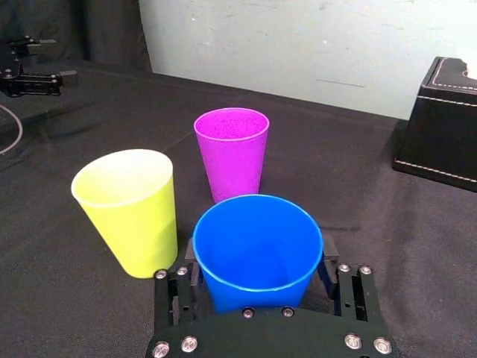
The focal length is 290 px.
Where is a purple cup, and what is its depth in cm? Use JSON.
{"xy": [226, 130], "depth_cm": 28.3}
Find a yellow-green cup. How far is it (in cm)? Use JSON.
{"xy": [123, 190], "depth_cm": 21.8}
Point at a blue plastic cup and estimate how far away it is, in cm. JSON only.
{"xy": [258, 244], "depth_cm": 19.1}
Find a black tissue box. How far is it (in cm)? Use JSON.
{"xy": [437, 151], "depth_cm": 29.1}
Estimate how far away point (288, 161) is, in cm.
34.8
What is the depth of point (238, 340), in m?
0.112
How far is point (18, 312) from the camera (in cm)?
20.3
